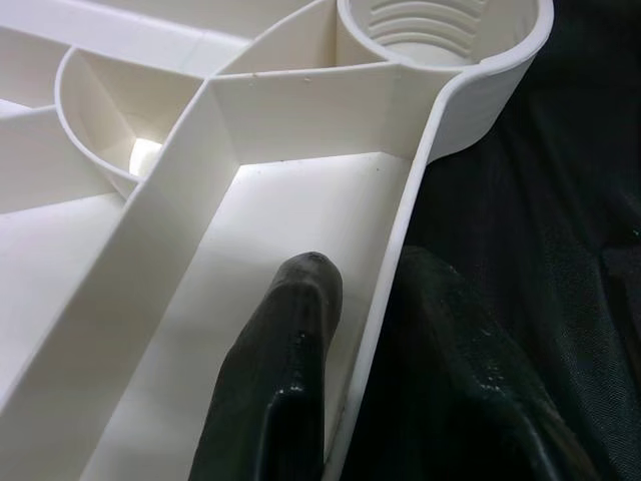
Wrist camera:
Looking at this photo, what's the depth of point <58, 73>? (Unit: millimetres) ~120 mm
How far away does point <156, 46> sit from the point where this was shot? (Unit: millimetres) ~170 mm
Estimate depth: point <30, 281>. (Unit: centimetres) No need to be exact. ~13 cm
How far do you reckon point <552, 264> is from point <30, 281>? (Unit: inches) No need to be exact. ~6 in
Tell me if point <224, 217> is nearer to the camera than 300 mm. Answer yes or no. yes
